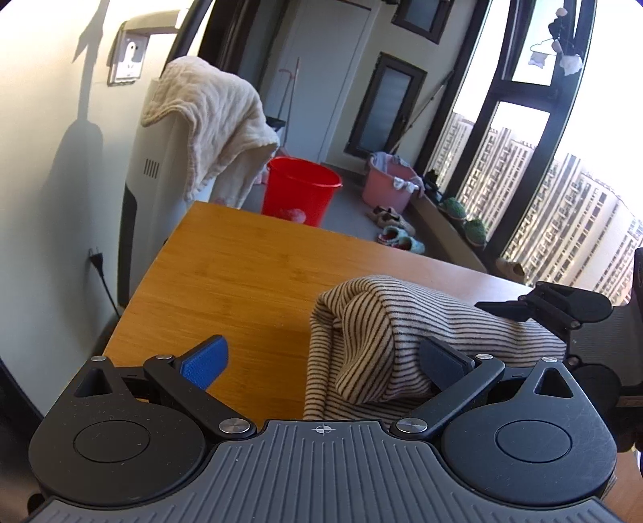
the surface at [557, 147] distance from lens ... 104cm.
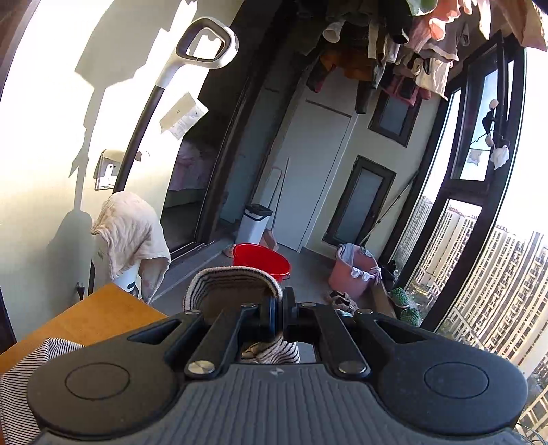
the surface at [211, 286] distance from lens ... 15cm.
